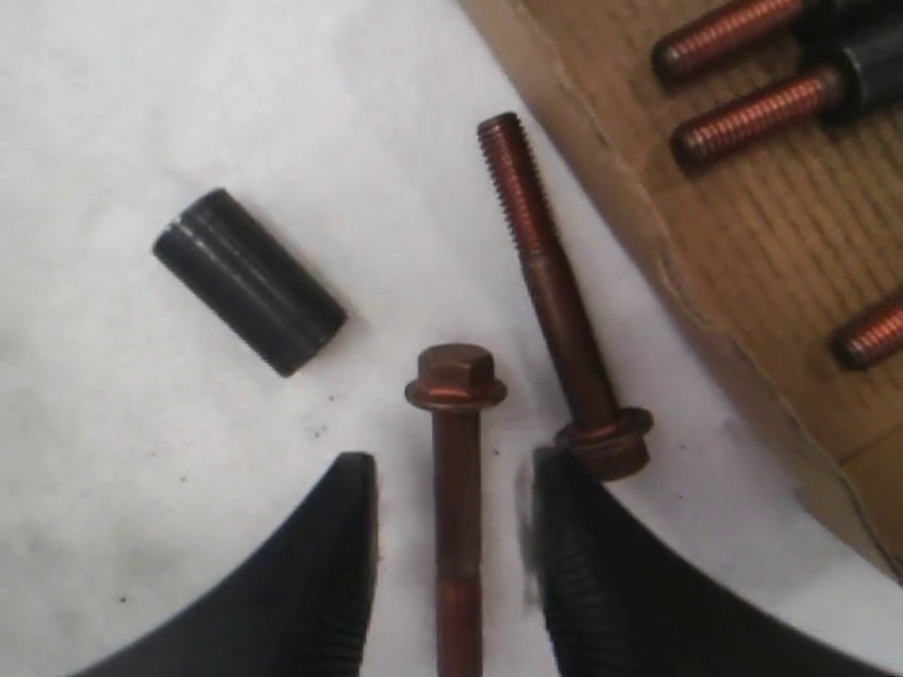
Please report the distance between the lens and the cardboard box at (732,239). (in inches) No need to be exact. 6 inches
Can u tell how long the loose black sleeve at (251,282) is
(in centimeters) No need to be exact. 3 centimeters
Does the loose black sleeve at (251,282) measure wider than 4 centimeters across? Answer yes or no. no
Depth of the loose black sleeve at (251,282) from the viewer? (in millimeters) 125 millimeters
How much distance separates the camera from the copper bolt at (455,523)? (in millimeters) 138 millimeters
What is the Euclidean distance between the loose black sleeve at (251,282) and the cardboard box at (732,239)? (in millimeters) 97 millimeters
